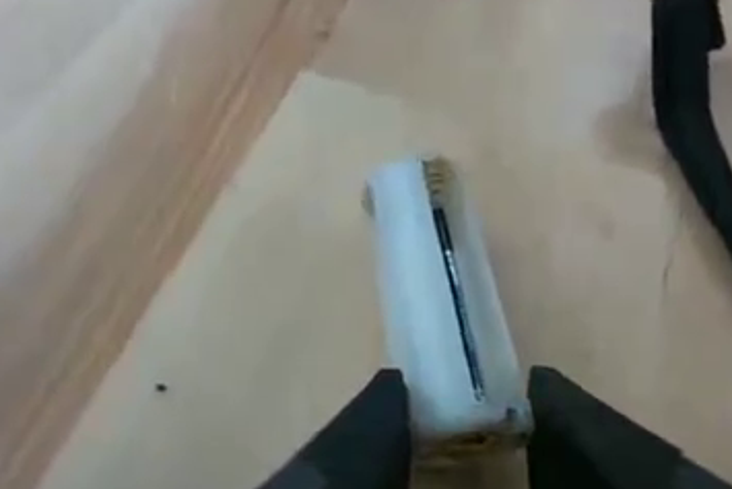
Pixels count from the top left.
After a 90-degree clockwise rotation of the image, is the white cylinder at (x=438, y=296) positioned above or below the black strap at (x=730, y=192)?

above

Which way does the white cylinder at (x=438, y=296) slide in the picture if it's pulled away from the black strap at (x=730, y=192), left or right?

left

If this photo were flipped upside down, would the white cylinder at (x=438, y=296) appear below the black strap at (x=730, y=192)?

no

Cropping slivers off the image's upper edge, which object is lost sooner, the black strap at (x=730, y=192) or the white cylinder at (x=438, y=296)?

the black strap

